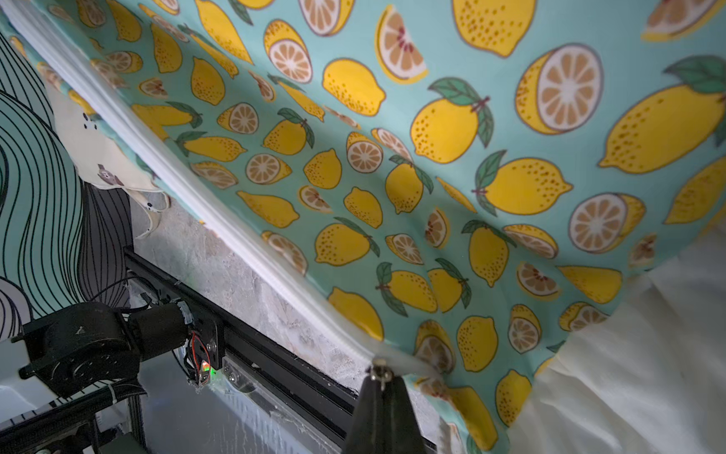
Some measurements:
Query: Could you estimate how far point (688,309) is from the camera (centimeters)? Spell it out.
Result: Twelve centimetres.
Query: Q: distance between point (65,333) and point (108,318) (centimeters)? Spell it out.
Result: Four centimetres.
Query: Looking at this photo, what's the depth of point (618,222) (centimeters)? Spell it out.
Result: Ten centimetres.
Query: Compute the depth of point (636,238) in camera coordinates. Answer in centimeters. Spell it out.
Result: Eleven centimetres.
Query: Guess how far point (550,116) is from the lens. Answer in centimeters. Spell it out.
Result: Nine centimetres.
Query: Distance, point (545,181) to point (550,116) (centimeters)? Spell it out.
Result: Two centimetres.
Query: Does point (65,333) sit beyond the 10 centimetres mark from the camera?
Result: Yes.
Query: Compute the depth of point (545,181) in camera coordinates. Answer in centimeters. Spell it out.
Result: Ten centimetres.
